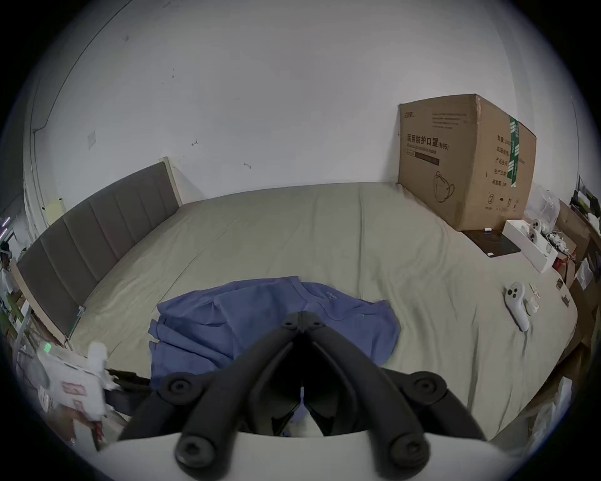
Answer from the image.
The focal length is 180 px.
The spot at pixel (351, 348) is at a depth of 0.07 m.
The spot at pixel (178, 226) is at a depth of 0.75 m.
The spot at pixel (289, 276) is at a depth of 0.40 m.
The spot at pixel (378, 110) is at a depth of 0.76 m.
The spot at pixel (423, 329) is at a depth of 0.24 m.
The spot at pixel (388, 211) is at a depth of 0.63 m.
